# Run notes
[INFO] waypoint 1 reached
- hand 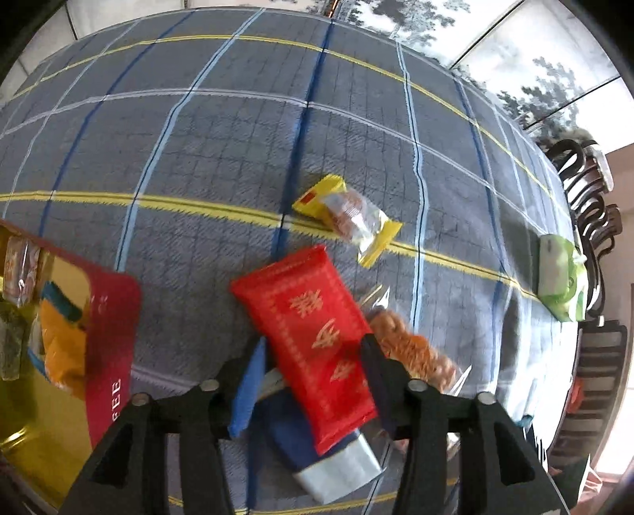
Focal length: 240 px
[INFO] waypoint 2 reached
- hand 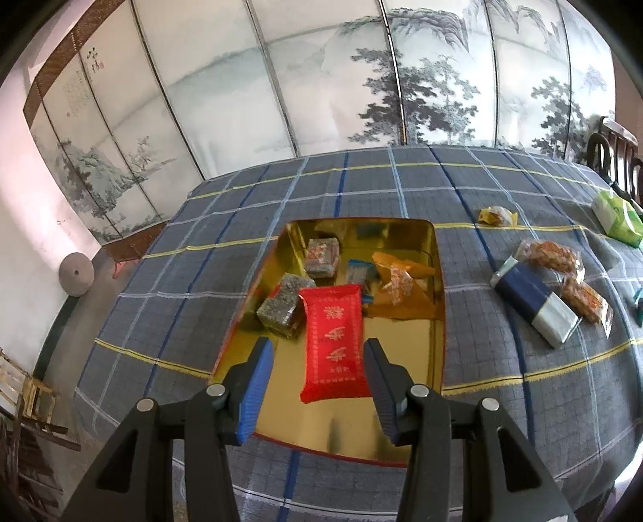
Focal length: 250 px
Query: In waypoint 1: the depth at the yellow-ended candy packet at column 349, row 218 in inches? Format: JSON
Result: {"estimate_in": 5.4}
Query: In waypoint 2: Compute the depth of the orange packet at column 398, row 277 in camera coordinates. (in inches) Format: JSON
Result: {"estimate_in": 8.7}
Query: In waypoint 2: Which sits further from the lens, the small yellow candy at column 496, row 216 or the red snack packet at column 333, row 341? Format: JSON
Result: {"estimate": "small yellow candy"}
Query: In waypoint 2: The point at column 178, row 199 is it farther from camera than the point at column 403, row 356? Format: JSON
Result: {"estimate": true}
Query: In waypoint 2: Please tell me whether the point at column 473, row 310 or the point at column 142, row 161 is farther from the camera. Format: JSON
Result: {"estimate": "point at column 142, row 161"}
